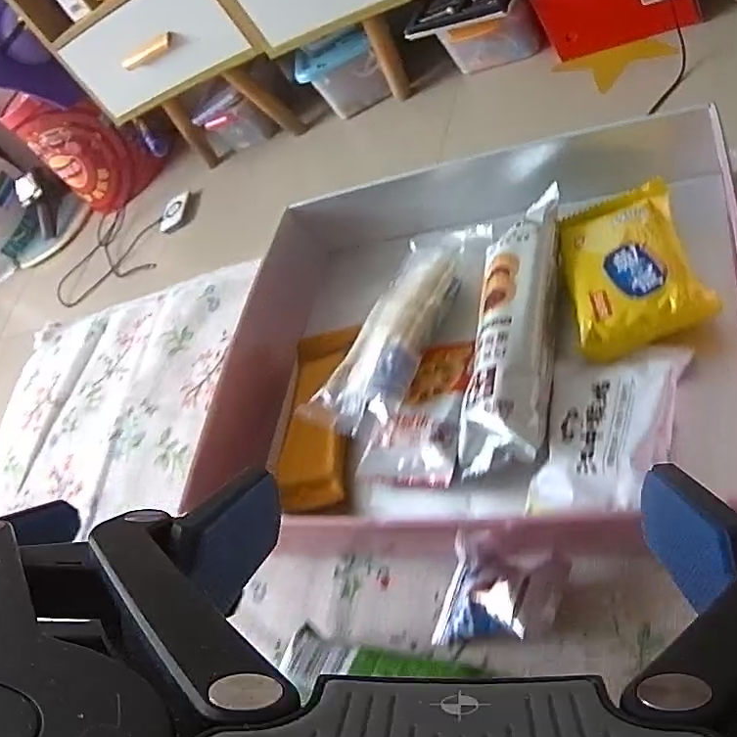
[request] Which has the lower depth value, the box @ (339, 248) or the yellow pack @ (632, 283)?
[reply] The yellow pack.
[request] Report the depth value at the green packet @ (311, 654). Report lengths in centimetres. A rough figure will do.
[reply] Roughly 25 centimetres.
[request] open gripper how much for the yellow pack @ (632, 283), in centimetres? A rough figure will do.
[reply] Roughly 5 centimetres.
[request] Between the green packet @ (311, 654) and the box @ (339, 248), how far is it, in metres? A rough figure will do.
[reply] Roughly 0.26 metres.
